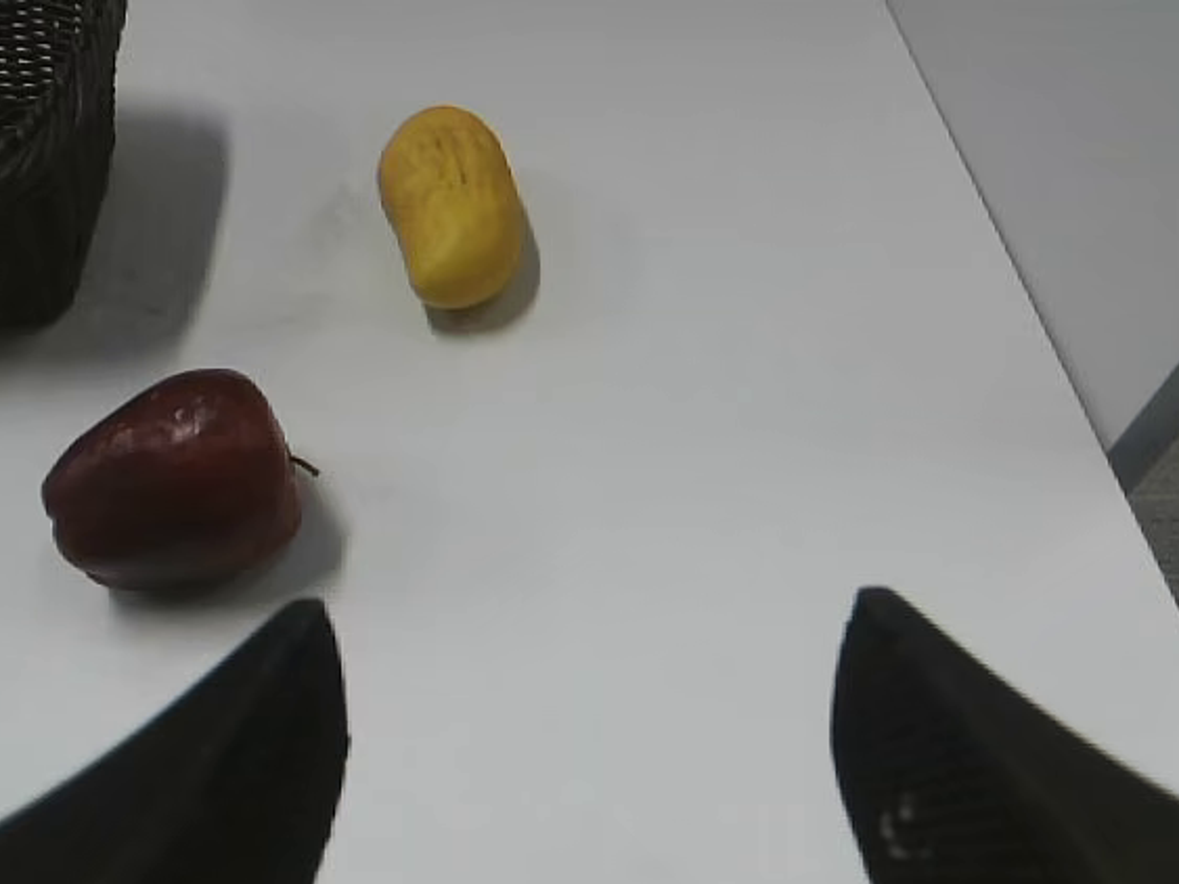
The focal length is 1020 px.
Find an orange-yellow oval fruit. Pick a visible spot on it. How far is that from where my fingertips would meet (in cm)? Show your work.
Where the fingertips would meet: at (597, 680), depth ≈ 12.1 cm
Orange-yellow oval fruit: at (453, 204), depth ≈ 47.0 cm
Ahead = object depth - fingertip depth = 47.0 - 12.1 = 34.9 cm
Right of the fingertips ≈ -6.9 cm
Down from the fingertips ≈ -14.5 cm
Distance = √(ahead² + right² + down²) = √(34.9² + (-6.9)² + (-14.5)²) = 38.4 cm
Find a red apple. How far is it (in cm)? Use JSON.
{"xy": [174, 480], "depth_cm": 35.3}
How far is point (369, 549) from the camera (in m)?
0.410
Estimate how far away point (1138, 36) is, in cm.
42.7
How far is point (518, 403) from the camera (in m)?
0.460
